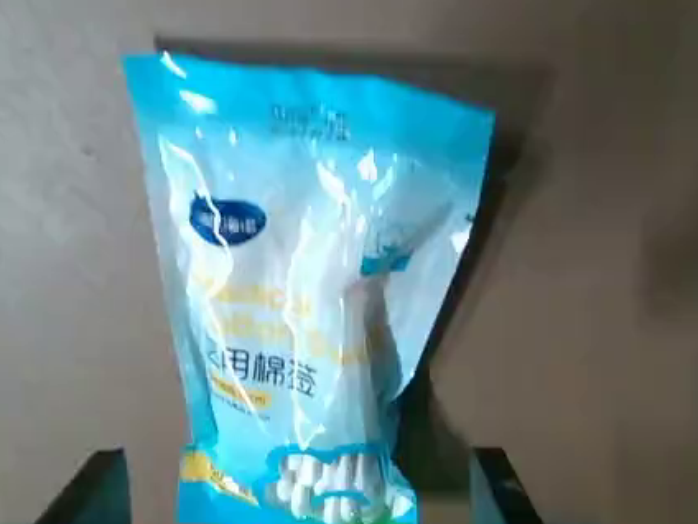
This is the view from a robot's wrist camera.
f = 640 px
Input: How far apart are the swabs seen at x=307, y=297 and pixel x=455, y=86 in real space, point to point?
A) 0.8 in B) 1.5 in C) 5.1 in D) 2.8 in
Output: D
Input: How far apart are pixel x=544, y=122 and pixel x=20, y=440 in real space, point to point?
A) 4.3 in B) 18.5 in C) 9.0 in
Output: C
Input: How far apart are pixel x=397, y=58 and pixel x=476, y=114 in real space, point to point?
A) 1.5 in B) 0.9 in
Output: B
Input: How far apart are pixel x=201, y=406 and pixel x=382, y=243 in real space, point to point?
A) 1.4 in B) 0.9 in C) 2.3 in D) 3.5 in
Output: D
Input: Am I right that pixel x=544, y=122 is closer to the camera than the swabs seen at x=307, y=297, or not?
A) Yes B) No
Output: A
